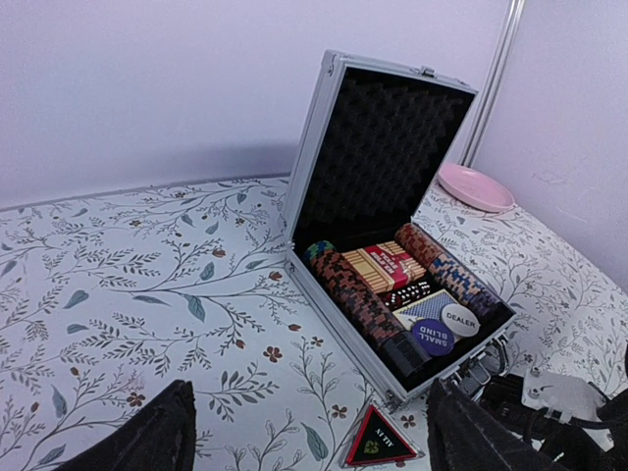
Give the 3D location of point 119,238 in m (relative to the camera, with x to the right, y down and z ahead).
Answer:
(-0.237, 0.010, 0.367)

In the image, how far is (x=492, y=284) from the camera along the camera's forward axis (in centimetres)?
43.5

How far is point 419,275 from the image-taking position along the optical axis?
387 millimetres

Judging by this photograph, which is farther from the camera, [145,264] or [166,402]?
[145,264]

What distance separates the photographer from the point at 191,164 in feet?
1.715

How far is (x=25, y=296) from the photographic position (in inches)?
10.20

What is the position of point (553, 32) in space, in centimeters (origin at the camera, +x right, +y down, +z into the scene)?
(60.0, -48.9, 57.4)

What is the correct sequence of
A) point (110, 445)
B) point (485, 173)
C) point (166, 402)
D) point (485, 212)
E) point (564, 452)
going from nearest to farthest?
point (110, 445), point (166, 402), point (564, 452), point (485, 212), point (485, 173)

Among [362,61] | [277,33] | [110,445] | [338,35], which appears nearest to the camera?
[110,445]

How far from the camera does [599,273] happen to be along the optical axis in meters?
0.530

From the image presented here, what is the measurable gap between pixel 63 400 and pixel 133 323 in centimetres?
10.3

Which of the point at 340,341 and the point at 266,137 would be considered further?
the point at 266,137

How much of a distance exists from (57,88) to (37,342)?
0.338 m

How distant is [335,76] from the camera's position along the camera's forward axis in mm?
248

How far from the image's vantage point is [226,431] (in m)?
0.218

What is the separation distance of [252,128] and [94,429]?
48.4 cm

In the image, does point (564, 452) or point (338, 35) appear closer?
point (564, 452)

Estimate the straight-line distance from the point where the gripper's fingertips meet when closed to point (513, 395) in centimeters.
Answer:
14.7

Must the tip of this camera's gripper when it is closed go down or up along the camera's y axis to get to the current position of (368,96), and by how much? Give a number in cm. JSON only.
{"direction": "up", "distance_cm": 17.3}

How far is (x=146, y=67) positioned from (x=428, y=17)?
0.541 m

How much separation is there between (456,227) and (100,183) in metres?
0.603

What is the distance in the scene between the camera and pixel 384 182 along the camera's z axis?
0.394 m

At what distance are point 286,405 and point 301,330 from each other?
0.277 feet

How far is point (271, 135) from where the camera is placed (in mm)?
566

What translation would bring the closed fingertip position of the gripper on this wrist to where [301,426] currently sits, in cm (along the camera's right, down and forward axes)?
(-0.8, 10.2, 14.0)

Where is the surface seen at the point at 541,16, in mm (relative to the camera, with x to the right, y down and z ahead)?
(584, -545, 588)

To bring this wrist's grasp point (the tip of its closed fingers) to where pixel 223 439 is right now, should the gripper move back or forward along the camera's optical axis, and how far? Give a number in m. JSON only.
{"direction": "forward", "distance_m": 0.119}
